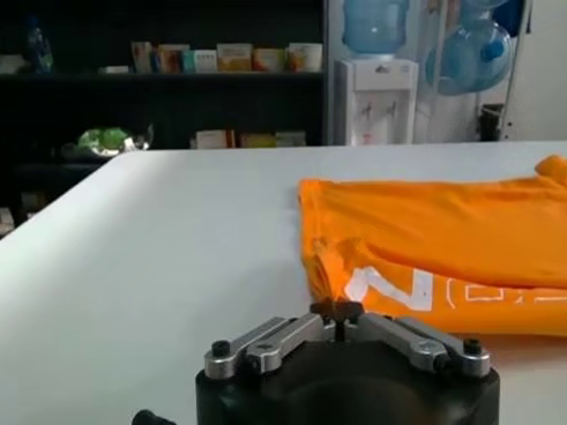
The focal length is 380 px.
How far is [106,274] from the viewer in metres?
0.341

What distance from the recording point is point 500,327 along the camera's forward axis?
0.234 metres

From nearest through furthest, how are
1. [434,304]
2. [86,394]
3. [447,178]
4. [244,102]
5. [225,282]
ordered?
[86,394] → [434,304] → [225,282] → [447,178] → [244,102]

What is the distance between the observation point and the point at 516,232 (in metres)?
0.366

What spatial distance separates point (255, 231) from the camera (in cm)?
40.1

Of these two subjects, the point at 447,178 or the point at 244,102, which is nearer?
the point at 447,178

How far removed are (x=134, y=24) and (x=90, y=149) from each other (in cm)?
59.9

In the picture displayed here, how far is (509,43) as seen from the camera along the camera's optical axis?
4.727 feet

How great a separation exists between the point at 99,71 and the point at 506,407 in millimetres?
1958

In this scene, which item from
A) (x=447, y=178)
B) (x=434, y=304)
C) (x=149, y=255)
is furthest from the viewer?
(x=447, y=178)

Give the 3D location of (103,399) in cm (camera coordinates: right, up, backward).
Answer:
(-10.2, -10.6, -22.3)

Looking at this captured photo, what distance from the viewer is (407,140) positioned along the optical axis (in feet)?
5.356

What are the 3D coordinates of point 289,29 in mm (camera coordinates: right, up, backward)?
(30, 850, -1770)

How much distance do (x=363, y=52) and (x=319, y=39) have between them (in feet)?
0.963

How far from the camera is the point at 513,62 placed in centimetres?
150.1

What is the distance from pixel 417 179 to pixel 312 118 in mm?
1469

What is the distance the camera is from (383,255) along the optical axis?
0.342 meters

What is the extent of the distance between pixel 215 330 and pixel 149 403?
63 mm

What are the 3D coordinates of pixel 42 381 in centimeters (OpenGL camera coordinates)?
(-14.4, -10.1, -23.7)

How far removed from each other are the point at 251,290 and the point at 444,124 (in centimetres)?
196.4

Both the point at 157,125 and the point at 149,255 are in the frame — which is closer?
the point at 149,255

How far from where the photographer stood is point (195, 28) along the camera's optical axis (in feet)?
5.833
